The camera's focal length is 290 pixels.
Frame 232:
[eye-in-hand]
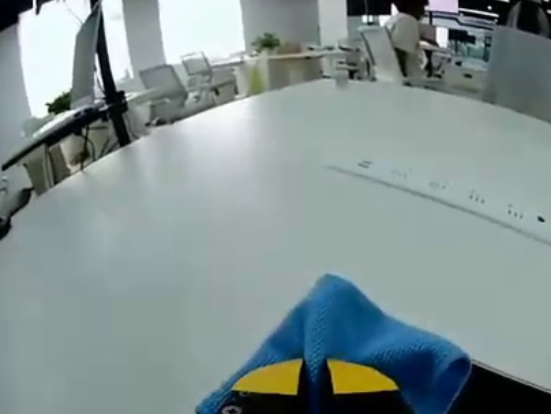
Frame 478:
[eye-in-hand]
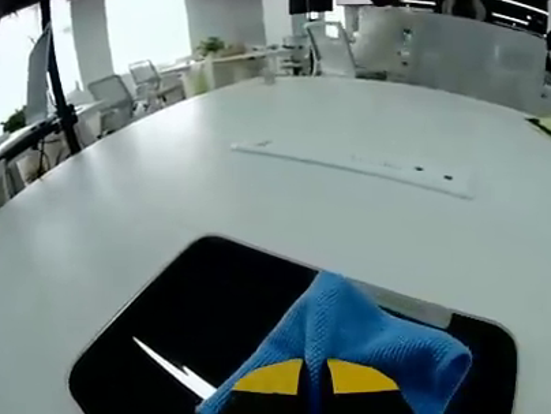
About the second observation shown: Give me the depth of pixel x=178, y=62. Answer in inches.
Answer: Somewhere near 182.4 inches.
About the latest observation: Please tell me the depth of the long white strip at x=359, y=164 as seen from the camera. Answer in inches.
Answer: Roughly 11.8 inches from the viewpoint.
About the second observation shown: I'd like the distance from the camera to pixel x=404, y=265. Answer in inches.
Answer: I'd estimate 6.9 inches.
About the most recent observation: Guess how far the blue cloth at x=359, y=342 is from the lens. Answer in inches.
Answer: The blue cloth at x=359, y=342 sits about 4.2 inches away.
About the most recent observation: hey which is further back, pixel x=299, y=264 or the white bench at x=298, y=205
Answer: The white bench at x=298, y=205, by depth.
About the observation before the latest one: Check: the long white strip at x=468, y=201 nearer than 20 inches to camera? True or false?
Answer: True
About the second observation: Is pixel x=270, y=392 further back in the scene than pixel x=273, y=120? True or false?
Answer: False
